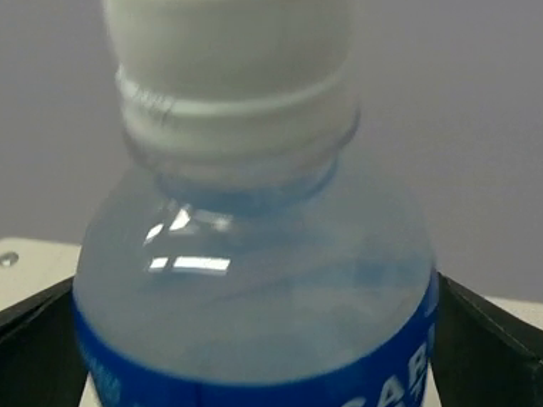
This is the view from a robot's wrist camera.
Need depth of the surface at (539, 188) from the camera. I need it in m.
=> 0.390 m, roughly.
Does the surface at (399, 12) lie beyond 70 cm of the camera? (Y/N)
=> N
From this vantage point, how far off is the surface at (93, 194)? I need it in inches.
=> Looks like 19.2 in.
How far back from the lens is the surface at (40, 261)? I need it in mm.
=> It's 331 mm away.
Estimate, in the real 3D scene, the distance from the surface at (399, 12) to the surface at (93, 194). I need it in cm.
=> Looks like 29.6 cm.
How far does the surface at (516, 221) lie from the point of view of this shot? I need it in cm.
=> The depth is 41.1 cm.
